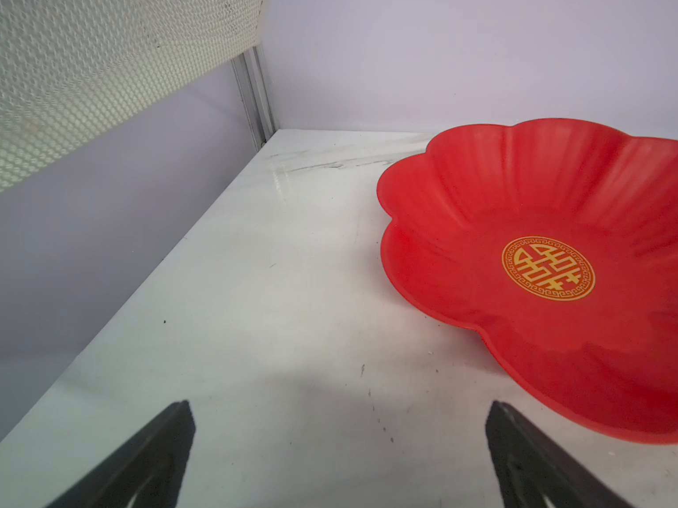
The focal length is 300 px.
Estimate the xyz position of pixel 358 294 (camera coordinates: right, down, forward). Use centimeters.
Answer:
(1.5, 2.9, 22.6)

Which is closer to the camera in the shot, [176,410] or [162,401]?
[176,410]

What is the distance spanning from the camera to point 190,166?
0.36 m

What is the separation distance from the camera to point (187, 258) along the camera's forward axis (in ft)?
0.91

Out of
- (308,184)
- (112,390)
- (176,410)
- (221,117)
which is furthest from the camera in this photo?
(221,117)

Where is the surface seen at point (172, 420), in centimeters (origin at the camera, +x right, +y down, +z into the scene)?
(-4.7, 4.4, 8.5)

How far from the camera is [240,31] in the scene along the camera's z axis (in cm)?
20.7

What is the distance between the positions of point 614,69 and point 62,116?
47.5cm

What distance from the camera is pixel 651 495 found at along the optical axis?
13.2 cm

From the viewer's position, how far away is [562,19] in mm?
306

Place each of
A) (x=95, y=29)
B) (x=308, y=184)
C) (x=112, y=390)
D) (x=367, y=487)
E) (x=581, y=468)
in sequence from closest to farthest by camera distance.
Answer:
(x=581, y=468), (x=95, y=29), (x=367, y=487), (x=112, y=390), (x=308, y=184)

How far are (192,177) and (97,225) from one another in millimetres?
119

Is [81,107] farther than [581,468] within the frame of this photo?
Yes

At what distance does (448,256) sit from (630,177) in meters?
0.16

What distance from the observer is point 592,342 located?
0.581 feet

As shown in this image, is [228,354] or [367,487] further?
[228,354]

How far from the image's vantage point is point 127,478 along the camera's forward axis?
0.07 meters

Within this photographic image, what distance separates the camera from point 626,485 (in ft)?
0.44

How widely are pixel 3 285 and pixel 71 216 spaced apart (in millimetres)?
64

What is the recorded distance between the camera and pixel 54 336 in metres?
0.25

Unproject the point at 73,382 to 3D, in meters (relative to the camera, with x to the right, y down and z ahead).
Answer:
(-0.180, 0.082, 0.205)

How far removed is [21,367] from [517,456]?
33.1 centimetres

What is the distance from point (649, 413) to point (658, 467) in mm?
46
